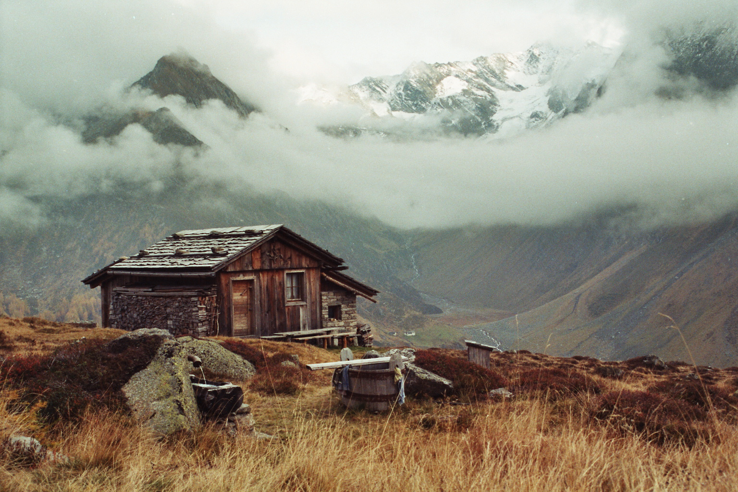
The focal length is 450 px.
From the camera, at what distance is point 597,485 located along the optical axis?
12.5ft

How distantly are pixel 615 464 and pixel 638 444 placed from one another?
97cm

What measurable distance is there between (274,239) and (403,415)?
1496 cm

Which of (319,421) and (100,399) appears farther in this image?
(319,421)

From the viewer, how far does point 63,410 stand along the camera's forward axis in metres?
5.15

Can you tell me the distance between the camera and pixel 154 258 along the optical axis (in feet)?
69.5

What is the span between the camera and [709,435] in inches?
212

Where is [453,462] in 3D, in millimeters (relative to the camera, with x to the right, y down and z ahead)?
(785, 2007, 4203)

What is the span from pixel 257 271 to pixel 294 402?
12.5m

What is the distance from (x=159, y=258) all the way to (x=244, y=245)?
167 inches

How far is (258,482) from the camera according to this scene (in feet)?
12.2

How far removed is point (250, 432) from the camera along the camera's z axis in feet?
19.9

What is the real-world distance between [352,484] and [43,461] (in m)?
2.77

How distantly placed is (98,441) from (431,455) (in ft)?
10.7

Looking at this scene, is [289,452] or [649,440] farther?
[649,440]

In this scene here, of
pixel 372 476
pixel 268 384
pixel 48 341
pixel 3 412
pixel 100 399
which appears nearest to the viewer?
pixel 372 476

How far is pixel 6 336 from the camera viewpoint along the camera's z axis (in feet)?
57.2

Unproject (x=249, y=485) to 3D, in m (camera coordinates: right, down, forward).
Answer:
(-0.94, 1.88, 3.58)

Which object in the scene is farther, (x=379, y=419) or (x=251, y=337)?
(x=251, y=337)

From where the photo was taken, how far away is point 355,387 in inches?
324

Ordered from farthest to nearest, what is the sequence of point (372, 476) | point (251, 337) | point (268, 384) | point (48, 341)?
point (251, 337) > point (48, 341) > point (268, 384) > point (372, 476)

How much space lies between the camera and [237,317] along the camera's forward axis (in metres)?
20.2

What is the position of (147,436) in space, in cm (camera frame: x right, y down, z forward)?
(-246, 211, 504)
